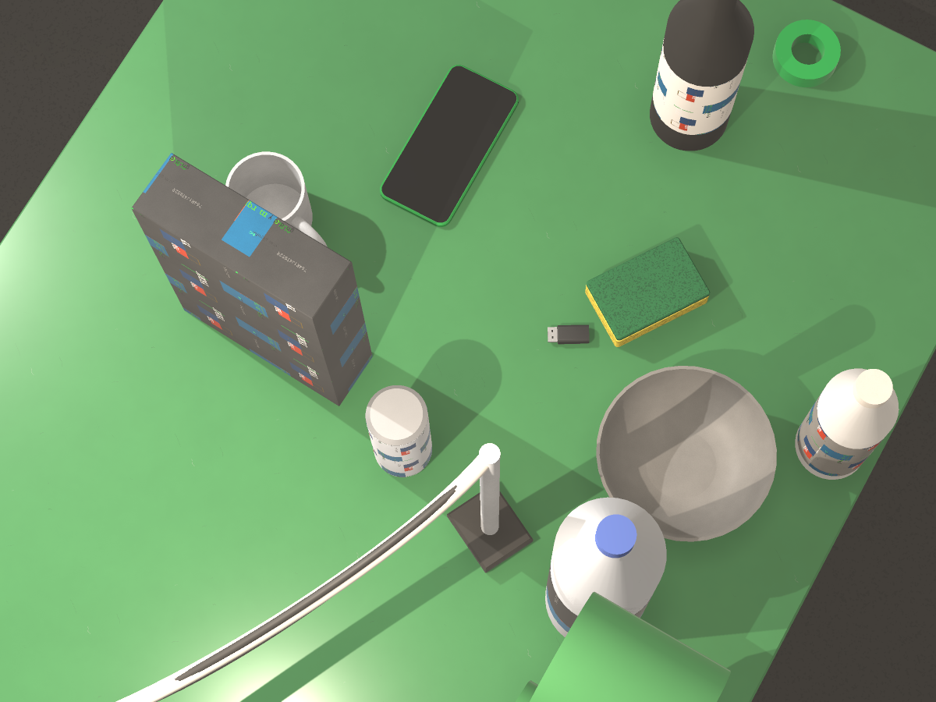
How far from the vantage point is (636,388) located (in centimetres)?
171.4

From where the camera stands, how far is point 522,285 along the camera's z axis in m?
1.79

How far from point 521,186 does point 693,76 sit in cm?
22.5

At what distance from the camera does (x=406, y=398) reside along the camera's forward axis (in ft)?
5.31

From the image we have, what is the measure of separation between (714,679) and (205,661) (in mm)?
408

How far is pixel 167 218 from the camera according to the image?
151.5cm

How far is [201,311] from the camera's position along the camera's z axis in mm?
1736

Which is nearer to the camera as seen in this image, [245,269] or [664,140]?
[245,269]

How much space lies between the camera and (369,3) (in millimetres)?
1868

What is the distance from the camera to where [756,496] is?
1.69 metres

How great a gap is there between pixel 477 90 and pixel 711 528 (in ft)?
1.57

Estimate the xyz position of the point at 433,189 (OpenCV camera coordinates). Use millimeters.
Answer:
(-33, -153, 1805)

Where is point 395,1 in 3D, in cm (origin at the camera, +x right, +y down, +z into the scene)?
(-7.1, -34.2, 186.8)

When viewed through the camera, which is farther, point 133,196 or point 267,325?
point 133,196

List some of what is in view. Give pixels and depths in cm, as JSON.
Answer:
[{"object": "bottle", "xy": [847, 423], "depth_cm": 158.1}]

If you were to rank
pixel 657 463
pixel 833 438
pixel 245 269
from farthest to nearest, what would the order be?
1. pixel 657 463
2. pixel 833 438
3. pixel 245 269

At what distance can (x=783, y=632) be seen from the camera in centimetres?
169.3

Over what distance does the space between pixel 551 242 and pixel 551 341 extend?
99mm
